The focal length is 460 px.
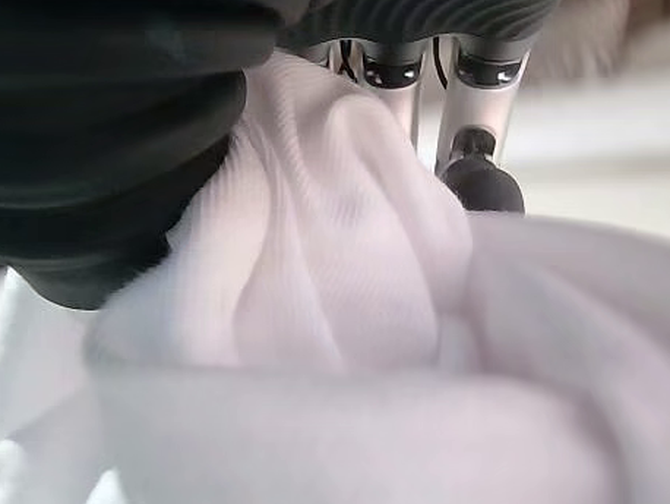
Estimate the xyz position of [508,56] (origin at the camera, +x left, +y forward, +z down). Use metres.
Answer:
(-0.037, 0.100, -0.042)

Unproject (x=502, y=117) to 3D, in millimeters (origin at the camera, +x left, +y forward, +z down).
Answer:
(-49, 135, -39)

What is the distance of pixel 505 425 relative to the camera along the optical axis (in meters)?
0.086

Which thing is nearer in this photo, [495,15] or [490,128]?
[495,15]

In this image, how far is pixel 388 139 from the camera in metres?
0.093

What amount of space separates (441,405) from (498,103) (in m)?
0.082

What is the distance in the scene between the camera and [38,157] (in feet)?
0.228

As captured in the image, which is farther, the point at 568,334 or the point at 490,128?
the point at 490,128

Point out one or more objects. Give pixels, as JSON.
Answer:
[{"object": "white garment", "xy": [325, 372]}]

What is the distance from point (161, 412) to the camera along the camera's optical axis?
8.5 centimetres

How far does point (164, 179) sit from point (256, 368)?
0.036m

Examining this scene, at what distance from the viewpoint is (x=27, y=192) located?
7.4cm

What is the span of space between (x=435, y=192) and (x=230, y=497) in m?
0.072

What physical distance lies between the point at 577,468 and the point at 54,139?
102 mm

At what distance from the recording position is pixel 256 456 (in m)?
0.083

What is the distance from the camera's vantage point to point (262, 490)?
85 millimetres

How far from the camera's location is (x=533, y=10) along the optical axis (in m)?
0.085

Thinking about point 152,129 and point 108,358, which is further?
point 108,358
